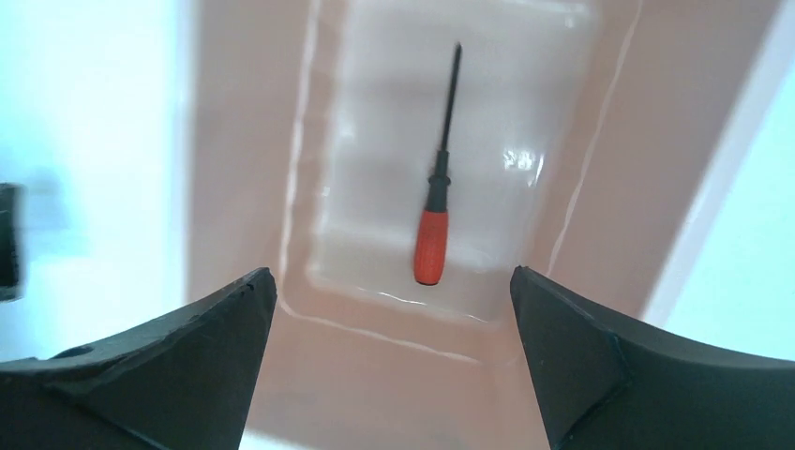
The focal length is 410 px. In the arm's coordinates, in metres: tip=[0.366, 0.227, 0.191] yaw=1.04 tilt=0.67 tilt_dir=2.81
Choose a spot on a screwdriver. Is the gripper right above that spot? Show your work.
Screwdriver: at (431, 234)
Going straight down, the gripper lands at: (428, 208)
Error right in the picture ≈ 0.003 m
Error up in the picture ≈ -0.018 m
Picture right, in the arm's axes = (cos(yaw), sin(yaw)) = (cos(1.04), sin(1.04)) = (0.506, 0.862)
Picture up, in the arm's axes = (-sin(yaw), cos(yaw)) = (-0.862, 0.506)
Move = error right * picture right + error up * picture up = 0.003 * (0.506, 0.862) + (-0.018) * (-0.862, 0.506) = (0.017, -0.007) m
Goal = tip + move = (0.366, 0.227) + (0.017, -0.007) = (0.383, 0.220) m
Length of the move = sqrt(0.017^2 + (-0.007)^2) = 0.018 m
Lined up (within 0.02 m)? 0.018 < 0.02, so yes
